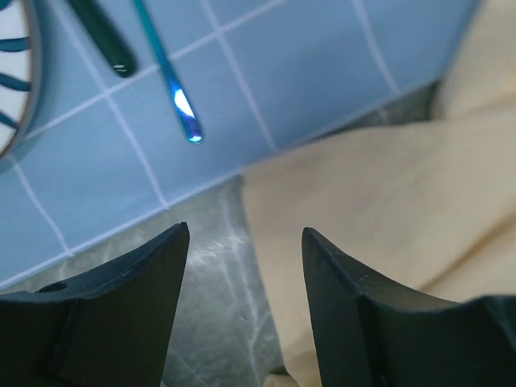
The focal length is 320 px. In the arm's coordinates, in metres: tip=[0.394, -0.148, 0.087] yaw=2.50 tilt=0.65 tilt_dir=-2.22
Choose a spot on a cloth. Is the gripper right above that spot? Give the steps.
Cloth: pixel (414, 197)
Where the gripper would land: (248, 197)
Offset right in the picture ≈ 0.117 m
Offset up in the picture ≈ 0.001 m
Picture right, in the arm's axes = (cos(yaw), sin(yaw)) = (cos(2.50), sin(2.50)) = (-0.801, 0.598)
Picture up, in the arm's axes = (-sin(yaw), cos(yaw)) = (-0.598, -0.801)
Move = offset right · picture right + offset up · picture up = 0.117 · (-0.801, 0.598) + 0.001 · (-0.598, -0.801) = (-0.094, 0.069) m
Goal = tip + move = (0.394, -0.148) + (-0.094, 0.069) = (0.300, -0.079) m
Distance to move = √((-0.094)² + 0.069²) = 0.117 m
Lined up (within 0.02 m)? 0.117 ≥ 0.02, so no
